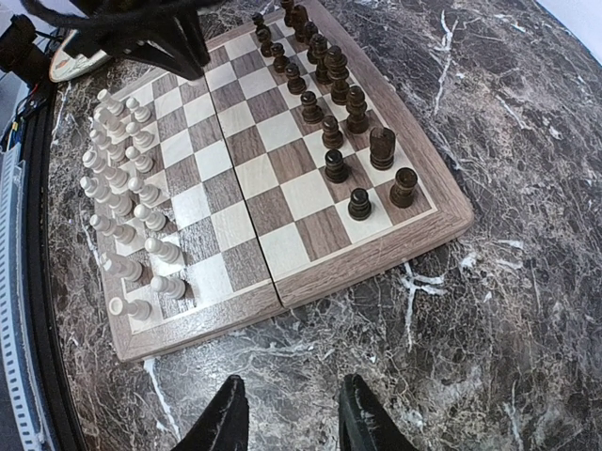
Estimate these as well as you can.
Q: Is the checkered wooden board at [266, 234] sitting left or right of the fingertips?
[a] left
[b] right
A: [a]
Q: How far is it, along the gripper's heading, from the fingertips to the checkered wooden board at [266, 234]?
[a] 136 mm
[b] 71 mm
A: [a]
